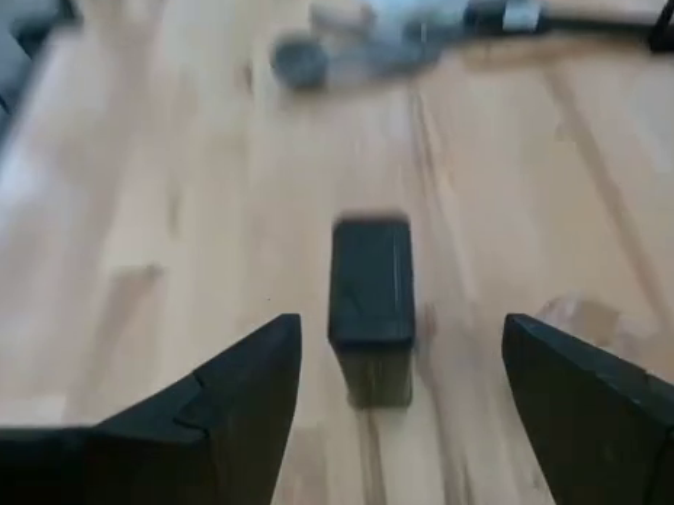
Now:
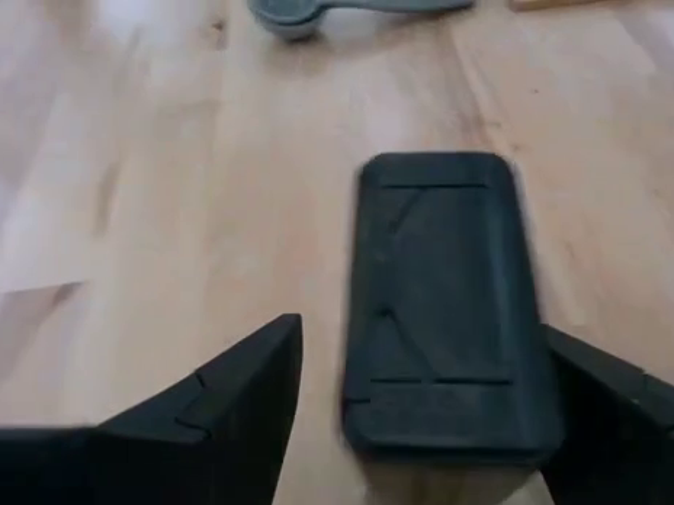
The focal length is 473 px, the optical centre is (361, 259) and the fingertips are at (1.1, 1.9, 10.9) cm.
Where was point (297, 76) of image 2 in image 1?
[306, 116]
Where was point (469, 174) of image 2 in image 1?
[387, 237]
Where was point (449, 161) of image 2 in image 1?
[377, 227]
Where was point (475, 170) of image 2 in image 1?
[391, 235]
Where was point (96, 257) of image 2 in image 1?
[173, 251]
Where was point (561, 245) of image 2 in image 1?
[470, 247]
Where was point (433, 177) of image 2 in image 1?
[369, 236]
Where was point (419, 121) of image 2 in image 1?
[389, 156]
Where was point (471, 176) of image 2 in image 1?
[388, 238]
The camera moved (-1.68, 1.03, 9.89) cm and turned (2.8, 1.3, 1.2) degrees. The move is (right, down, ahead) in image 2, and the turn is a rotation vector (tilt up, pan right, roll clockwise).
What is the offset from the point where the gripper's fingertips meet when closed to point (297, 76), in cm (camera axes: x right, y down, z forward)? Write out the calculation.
In image 1: (306, 116)
Lens distortion: small
Corrected for the turn = (306, 116) rotated by (-2.8, -1.3, -1.2) degrees = (293, 142)
Shift in y = 142 − 76 = 66 px
Pixels from centre = 142 − 259 = -117 px
Depth = (focal length × move down − pixels from centre × move ahead) ÷ shift = (473 × 1.03 − (-117) × 9.89) ÷ 66 = (487.19 − (-1157.13)) ÷ 66 = 1644.32 ÷ 66 = 24.9 cm
Right of the camera = (x − centre x) × depth ÷ focal length = (297 − 361) × 24.9 ÷ 473 = -3.4 cm
Down from the camera = (y − centre y) × depth ÷ focal length = (76 − 259) × 24.9 ÷ 473 = -9.6 cm
From the fingertips = (right, down, depth) − fingertips = (-3.4, -9.6, 24.9) − (1.1, 1.9, 10.9) = (-4.5, -11.5, 14.0) cm
Between the fingers? no
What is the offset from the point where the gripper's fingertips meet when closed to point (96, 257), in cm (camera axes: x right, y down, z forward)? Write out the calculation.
In image 1: (173, 251)
Lens distortion: small
Corrected for the turn = (173, 251) rotated by (-2.8, -1.3, -1.2) degrees = (160, 278)
Shift in x = 160 − 96 = 64 px
Pixels from centre = 160 − 361 = -201 px
Depth = (focal length × move right − pixels from centre × move ahead) ÷ shift = (473 × (-1.68) − (-201) × 9.89) ÷ 64 = (-794.64 − (-1987.89)) ÷ 64 = 1193.25 ÷ 64 = 18.6 cm
Right of the camera = (x − centre x) × depth ÷ focal length = (96 − 361) × 18.6 ÷ 473 = -10.4 cm
Down from the camera = (y − centre y) × depth ÷ focal length = (257 − 259) × 18.6 ÷ 473 = -0.1 cm
From the fingertips = (right, down, depth) − fingertips = (-10.4, -0.1, 18.6) − (1.1, 1.9, 10.9) = (-11.5, -2.0, 7.7) cm
Between the fingers? no
